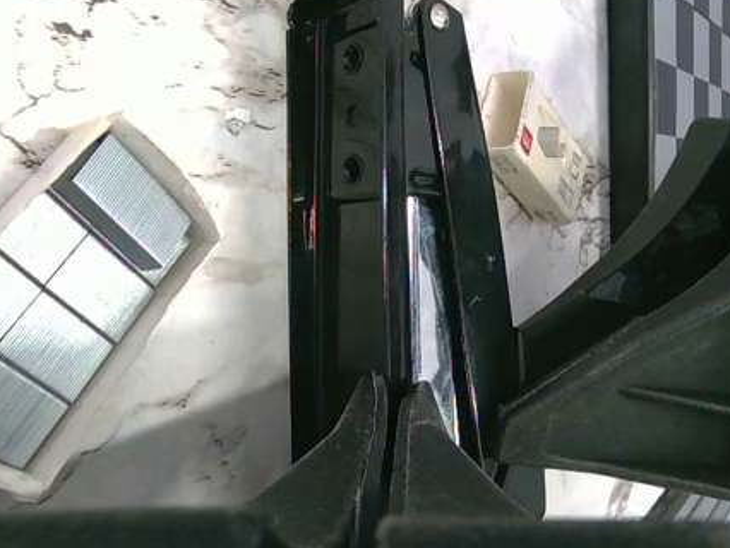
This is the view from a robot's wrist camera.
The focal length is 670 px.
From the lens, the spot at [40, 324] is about 11 centimetres away.
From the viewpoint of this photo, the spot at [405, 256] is 15 centimetres away.
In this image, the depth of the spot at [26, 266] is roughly 11 centimetres.
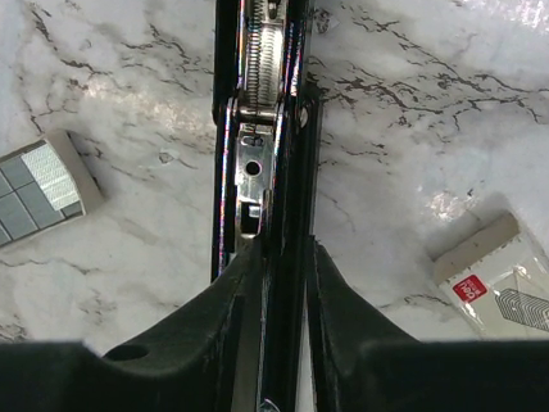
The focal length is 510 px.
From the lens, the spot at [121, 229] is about 19 centimetres away.
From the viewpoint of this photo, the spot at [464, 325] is 18 centimetres away.
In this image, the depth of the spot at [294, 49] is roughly 14 centimetres.
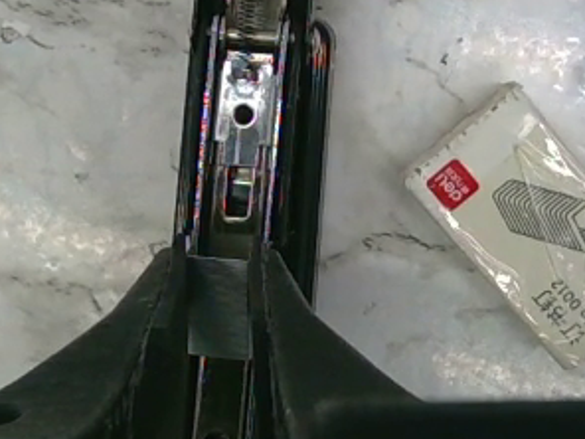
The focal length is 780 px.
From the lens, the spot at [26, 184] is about 19 centimetres away.
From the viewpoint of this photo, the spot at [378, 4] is 17 centimetres away.
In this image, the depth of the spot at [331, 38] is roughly 17 centimetres.
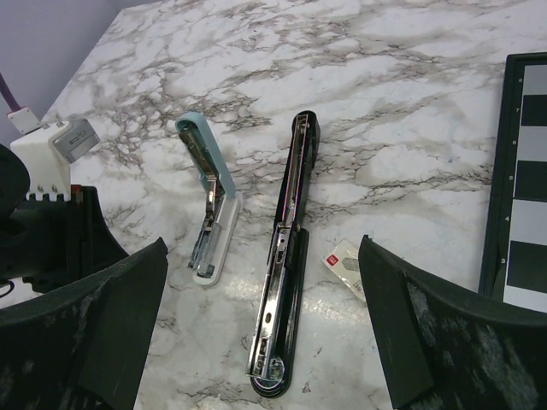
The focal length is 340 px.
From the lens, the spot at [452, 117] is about 34 centimetres away.
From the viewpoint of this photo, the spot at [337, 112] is 40 centimetres away.
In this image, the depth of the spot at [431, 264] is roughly 28 centimetres.
